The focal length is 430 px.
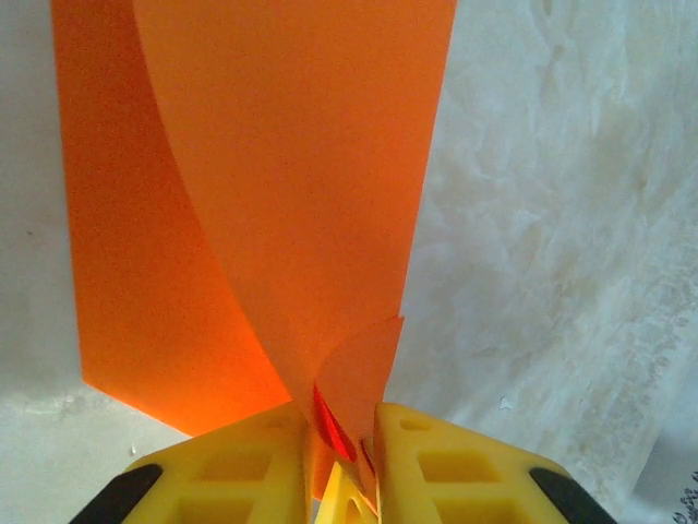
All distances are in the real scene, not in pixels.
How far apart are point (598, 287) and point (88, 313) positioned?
0.27 meters

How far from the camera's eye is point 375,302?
14.3 centimetres

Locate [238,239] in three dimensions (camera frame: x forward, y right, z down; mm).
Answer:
(106, -26, -6)

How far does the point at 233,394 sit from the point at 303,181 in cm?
6.0

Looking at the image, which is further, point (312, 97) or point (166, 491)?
point (312, 97)

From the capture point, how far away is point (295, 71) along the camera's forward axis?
102 millimetres

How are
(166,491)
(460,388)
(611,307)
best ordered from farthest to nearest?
(611,307), (460,388), (166,491)

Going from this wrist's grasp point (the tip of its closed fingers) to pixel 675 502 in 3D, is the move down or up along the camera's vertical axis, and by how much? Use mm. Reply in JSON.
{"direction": "down", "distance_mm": 269}

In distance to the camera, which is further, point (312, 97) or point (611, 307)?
point (611, 307)

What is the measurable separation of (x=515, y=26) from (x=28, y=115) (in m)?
0.14

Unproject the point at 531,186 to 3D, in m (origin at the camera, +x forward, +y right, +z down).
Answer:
(0.181, 0.080, -0.034)

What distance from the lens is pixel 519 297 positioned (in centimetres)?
20.3

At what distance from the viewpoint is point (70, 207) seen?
3.27 inches

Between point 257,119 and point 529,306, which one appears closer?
point 257,119

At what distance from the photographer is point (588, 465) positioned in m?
0.37

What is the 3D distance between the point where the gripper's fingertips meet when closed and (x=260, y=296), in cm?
4.0

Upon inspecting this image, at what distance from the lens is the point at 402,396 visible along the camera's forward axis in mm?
171

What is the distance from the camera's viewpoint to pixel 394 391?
0.545ft

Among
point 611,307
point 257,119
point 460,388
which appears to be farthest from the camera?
point 611,307

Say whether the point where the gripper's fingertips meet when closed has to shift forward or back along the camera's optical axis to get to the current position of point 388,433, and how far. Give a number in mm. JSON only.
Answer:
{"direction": "back", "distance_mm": 19}

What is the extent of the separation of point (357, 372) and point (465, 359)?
0.07 m

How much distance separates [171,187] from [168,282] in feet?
0.07

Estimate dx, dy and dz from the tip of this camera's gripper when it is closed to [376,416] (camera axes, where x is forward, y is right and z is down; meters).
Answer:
(-0.010, 0.006, -0.005)

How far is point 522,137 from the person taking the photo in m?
0.17

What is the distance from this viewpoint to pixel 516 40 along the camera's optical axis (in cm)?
14.8

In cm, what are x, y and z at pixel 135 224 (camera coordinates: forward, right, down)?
(9.0, -4.3, -0.9)

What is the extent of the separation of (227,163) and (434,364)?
0.12m
